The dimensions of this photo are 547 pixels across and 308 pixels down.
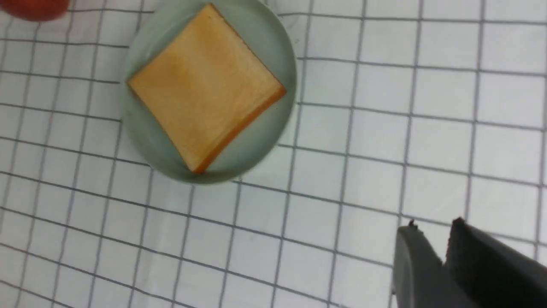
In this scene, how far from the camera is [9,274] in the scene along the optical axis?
1.409 feet

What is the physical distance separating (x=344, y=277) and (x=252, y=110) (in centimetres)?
16.1

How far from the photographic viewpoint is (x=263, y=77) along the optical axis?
13.10 inches

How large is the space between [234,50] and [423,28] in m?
0.159

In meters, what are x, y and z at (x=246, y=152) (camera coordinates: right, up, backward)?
(-0.032, 0.008, -0.356)

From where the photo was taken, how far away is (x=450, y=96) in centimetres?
31.1

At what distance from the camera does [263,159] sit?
1.097 ft

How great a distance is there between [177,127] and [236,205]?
88 millimetres

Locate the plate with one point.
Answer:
(273, 141)

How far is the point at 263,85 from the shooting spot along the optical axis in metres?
0.333

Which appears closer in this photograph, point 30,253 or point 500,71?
point 500,71

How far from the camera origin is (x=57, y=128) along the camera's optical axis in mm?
422

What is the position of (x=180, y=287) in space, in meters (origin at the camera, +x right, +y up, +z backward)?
(-0.094, -0.118, -0.364)

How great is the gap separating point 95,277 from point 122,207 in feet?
0.249

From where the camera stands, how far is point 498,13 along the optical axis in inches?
12.12

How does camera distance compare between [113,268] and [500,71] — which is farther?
[113,268]

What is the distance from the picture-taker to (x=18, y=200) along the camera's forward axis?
0.435 metres
